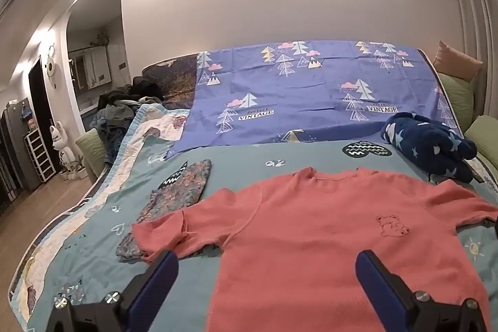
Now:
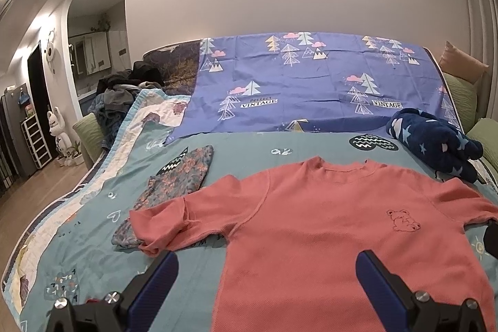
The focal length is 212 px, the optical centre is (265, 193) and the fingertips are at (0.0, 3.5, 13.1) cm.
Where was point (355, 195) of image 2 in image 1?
[345, 203]
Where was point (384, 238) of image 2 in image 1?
[372, 244]
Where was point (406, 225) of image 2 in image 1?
[394, 230]
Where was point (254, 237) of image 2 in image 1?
[246, 246]
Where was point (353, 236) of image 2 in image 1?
[341, 242]
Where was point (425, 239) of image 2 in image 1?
[416, 243]
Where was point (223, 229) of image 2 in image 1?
[218, 239]
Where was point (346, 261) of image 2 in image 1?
[334, 267]
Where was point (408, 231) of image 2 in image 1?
[396, 236]
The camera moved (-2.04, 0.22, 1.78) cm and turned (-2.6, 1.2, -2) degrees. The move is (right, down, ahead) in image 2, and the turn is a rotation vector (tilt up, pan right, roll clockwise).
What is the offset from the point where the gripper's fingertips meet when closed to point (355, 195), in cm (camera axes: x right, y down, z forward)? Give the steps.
Same point in image 1: (345, 203)
Lens distortion: too large to triangulate
Estimated depth ~ 32.4 cm
Right of the camera ~ 14.6 cm
Down from the camera ~ 0.5 cm
From the fingertips = (right, down, depth) - fingertips = (14.6, 0.5, 32.4) - (0.0, 3.5, 13.1) = (14.6, -3.0, 19.3) cm
Between the fingers? no
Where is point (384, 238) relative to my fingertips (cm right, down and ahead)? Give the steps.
Same point in image 1: (372, 244)
Lens distortion: too large to triangulate
Estimated depth ~ 24.5 cm
Right of the camera ~ 15.7 cm
Down from the camera ~ 6.1 cm
From the fingertips = (right, down, depth) - fingertips = (15.7, 6.1, 24.5) - (0.0, 3.5, 13.1) = (15.7, 2.6, 11.4) cm
Between the fingers? no
